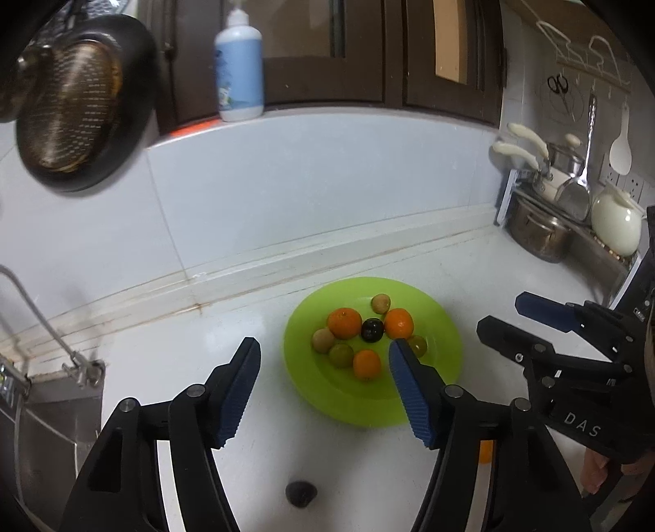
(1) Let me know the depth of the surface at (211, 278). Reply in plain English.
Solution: About 344mm.
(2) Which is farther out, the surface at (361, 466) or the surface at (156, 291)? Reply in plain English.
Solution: I'd go with the surface at (156, 291).
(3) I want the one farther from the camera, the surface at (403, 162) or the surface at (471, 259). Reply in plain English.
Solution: It's the surface at (471, 259).
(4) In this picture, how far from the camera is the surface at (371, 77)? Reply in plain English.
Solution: Its depth is about 314mm.
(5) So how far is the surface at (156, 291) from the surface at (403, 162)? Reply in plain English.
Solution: approx 437mm
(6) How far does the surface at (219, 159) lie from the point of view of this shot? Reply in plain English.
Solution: It's 261mm away.
